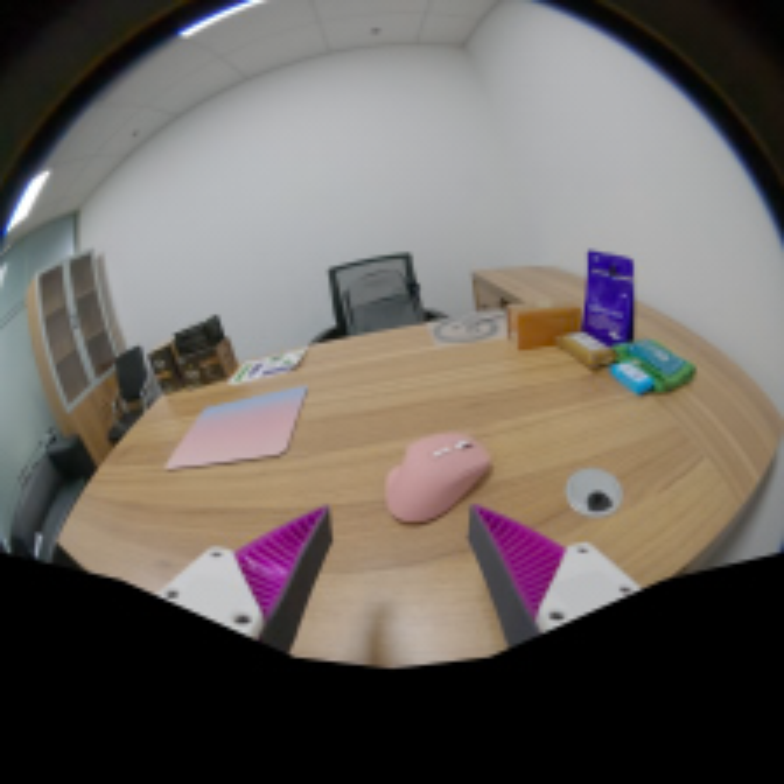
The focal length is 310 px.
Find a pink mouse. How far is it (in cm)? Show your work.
Position in the image: (435, 470)
Opposite edges: (406, 450), (456, 500)
Apparent size = √((456 - 406)² + (500 - 450)²) = 71 px
Actual size ≈ 7.3 cm
Depth = focal length × actual size / apparent size = 310 × 7.3 / 71 = 31.9 cm
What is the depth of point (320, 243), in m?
1.676
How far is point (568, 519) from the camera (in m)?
0.236
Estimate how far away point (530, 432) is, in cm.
35.9
